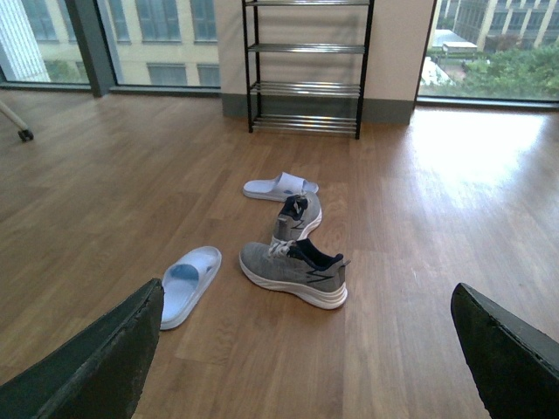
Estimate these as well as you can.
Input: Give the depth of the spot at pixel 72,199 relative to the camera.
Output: Around 112.5 centimeters
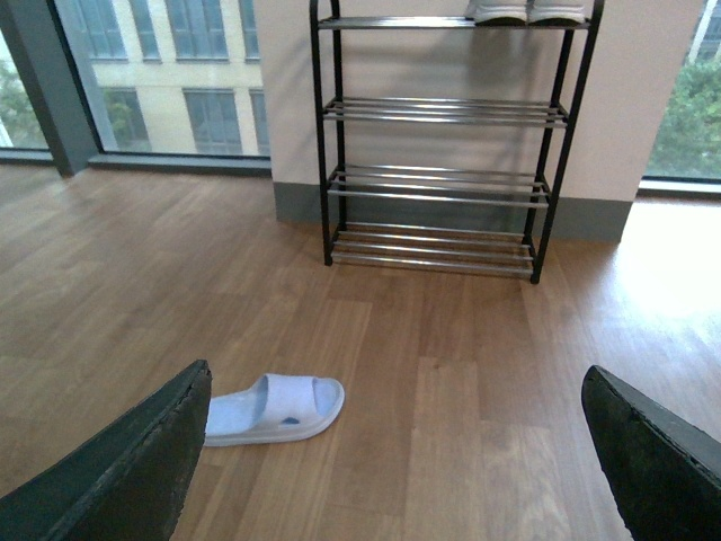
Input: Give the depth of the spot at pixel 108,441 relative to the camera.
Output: Around 7.1 centimeters
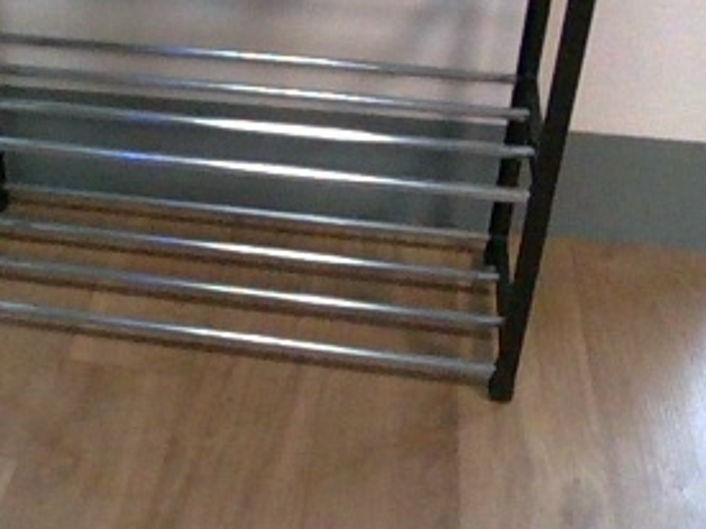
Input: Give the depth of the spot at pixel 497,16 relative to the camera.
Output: Around 86.0 centimeters
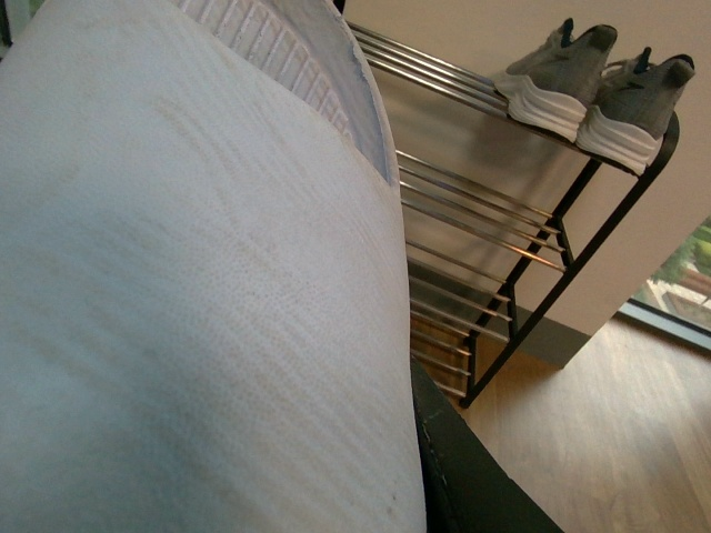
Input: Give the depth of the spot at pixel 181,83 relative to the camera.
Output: Around 6.5 centimeters
